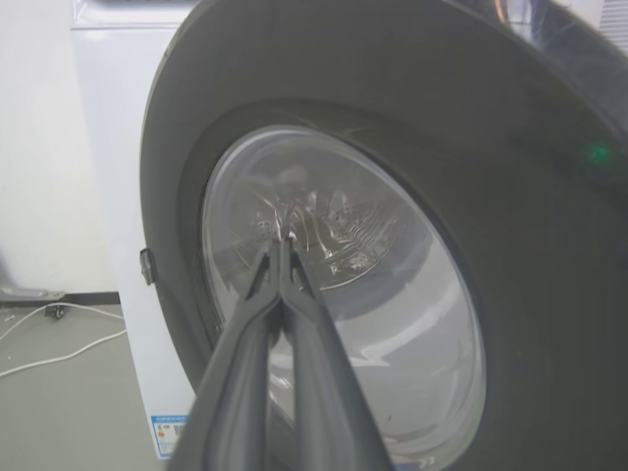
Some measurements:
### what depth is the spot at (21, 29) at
0.732 m

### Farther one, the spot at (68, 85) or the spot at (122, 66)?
the spot at (68, 85)

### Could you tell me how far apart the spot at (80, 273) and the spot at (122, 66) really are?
0.933 m

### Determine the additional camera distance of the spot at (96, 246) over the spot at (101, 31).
0.659 m

